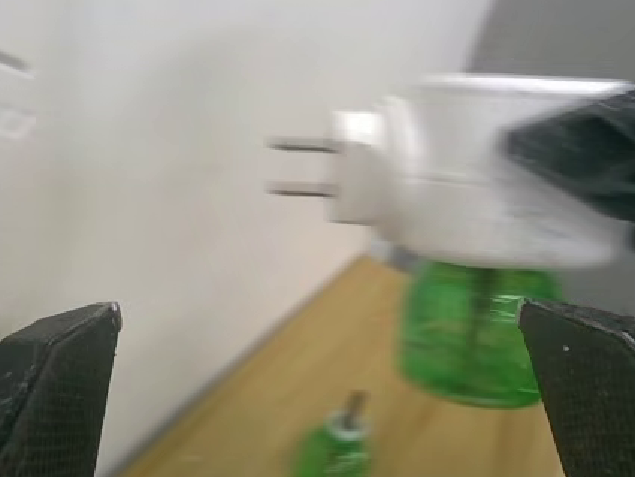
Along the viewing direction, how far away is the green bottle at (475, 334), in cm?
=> ~16.3 centimetres
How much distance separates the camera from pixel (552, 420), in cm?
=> ~9.4 centimetres
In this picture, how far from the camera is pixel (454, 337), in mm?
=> ~165 millimetres
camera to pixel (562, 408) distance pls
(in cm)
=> ~9.0 centimetres
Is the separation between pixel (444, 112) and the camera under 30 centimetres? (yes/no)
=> Yes
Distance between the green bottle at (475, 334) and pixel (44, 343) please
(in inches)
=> ~4.7 inches
